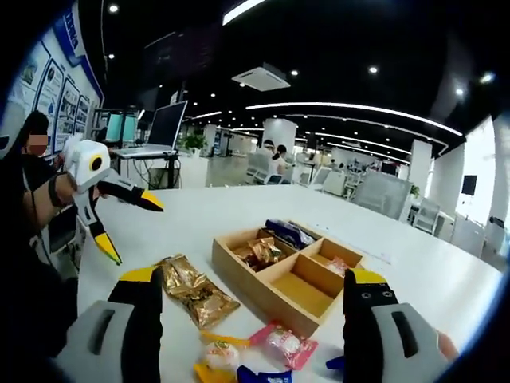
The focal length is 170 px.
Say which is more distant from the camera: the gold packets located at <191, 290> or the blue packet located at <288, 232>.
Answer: The blue packet lies farther out.
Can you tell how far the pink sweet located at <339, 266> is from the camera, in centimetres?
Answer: It's about 25.1 cm away.
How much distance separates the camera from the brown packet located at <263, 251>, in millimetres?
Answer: Estimated at 259 mm.
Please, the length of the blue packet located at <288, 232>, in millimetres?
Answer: Approximately 87 mm.
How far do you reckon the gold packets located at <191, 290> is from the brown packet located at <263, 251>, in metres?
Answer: Roughly 0.127 m in a straight line.
